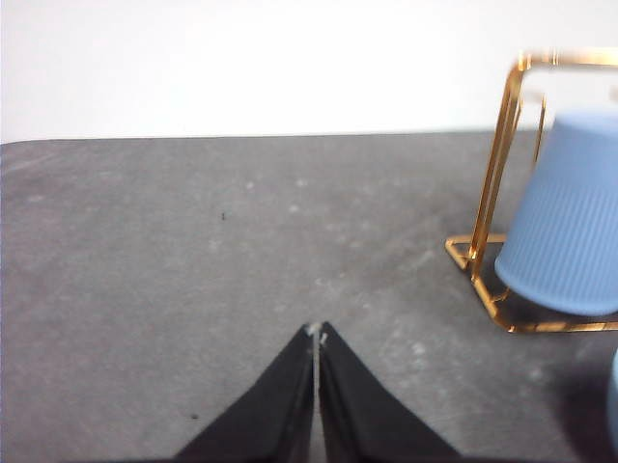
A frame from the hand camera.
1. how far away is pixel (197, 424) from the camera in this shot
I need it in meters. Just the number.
0.251
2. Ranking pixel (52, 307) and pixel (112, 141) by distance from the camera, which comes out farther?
pixel (112, 141)
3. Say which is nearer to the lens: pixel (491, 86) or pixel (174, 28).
pixel (174, 28)
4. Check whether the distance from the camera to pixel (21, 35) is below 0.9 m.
yes
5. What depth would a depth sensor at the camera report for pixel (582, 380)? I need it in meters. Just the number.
0.286
